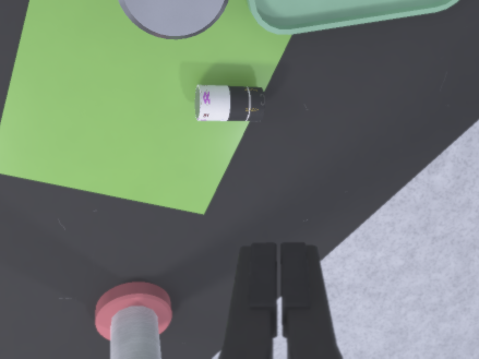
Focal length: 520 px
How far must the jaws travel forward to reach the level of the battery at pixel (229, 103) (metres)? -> 0.324 m
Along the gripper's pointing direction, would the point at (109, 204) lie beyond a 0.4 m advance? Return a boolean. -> False
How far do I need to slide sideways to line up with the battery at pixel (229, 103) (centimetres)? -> Left: 3.9 cm
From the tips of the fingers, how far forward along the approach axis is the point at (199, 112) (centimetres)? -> 31.7 cm
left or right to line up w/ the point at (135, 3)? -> Left
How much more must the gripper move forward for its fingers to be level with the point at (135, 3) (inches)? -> 8.9 in
